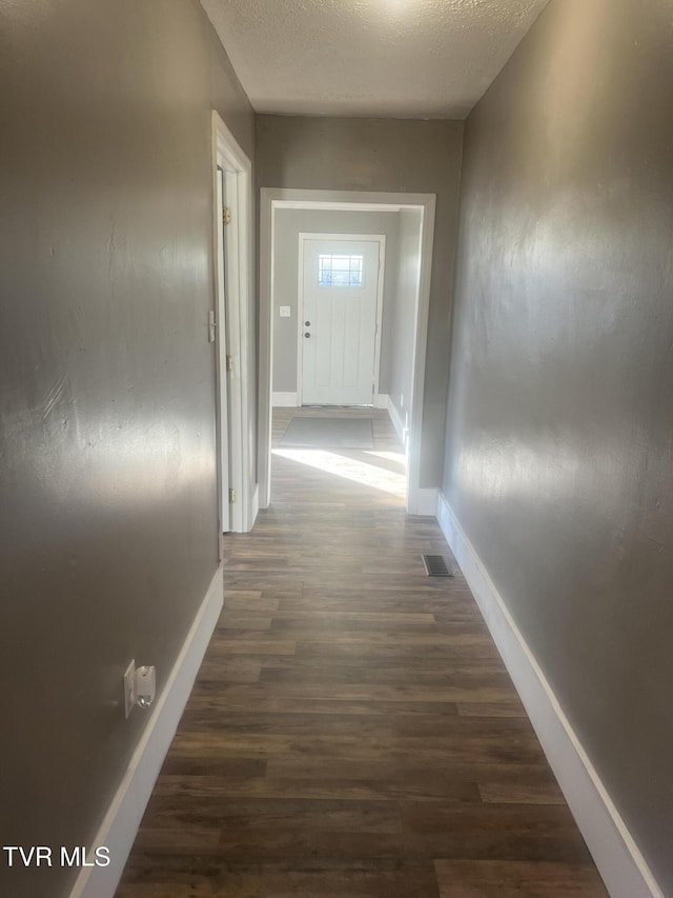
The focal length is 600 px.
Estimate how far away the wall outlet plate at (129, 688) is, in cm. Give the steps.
Edge pixels: (129, 662), (128, 717)
Physical size ≈ 14.2 cm
Size in pixels = √((129 − 128)² + (717 − 662)²) = 55 px
Distance from the camera = focal length × physical size / size in pixels = 600 × 14.2 / 55 = 154.9 cm
